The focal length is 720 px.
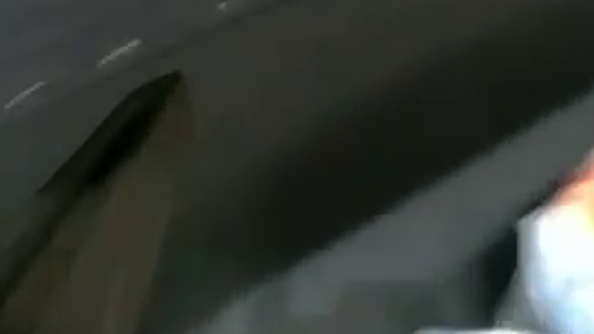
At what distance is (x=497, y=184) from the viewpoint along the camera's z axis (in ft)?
1.114

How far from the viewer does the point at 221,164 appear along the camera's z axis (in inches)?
14.83

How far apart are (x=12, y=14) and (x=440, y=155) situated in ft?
0.716

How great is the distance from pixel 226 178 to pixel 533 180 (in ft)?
0.497

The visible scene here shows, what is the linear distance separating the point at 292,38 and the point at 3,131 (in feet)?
0.522

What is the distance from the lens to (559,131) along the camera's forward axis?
1.149ft

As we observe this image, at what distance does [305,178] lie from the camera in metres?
0.363

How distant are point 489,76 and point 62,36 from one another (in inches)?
8.73

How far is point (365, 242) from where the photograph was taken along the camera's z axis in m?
0.337

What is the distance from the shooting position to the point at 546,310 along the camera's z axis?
0.664 feet

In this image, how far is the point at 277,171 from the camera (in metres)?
0.368

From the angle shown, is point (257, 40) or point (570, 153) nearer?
point (570, 153)

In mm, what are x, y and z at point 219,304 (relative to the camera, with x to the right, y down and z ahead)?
(-32, 60, 335)

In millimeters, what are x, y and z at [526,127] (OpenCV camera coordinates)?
(118, -20, 356)

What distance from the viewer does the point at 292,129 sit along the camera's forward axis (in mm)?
382

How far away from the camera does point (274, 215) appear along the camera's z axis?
35.5cm

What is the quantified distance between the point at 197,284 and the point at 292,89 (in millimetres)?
116

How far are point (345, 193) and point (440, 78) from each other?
0.086 m

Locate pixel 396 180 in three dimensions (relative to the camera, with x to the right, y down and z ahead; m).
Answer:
(0.050, 0.006, 0.353)
